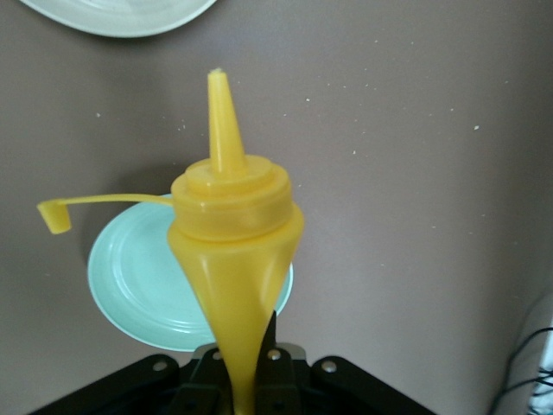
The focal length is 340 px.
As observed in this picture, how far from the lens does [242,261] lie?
0.343ft

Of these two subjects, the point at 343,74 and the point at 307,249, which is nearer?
the point at 343,74

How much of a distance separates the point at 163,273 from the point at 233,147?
6.41 inches

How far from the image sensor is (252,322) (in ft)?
0.379

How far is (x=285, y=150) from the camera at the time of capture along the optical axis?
0.316 m

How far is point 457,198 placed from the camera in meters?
0.369

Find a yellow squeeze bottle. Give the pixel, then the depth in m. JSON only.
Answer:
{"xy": [231, 251], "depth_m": 0.101}

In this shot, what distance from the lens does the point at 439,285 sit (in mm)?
426

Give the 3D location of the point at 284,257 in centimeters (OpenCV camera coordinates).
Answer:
(0.4, 2.9, 20.4)

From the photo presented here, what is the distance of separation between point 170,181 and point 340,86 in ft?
0.585

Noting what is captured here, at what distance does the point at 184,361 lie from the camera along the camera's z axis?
42.5 centimetres

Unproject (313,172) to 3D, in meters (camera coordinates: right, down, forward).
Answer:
(0.034, -0.036, 0.330)

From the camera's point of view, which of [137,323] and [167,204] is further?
[137,323]

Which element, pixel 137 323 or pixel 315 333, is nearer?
pixel 137 323

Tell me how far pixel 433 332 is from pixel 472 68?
1.130 ft

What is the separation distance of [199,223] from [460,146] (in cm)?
32.4

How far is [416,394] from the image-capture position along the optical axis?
0.531m

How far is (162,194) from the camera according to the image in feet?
1.042
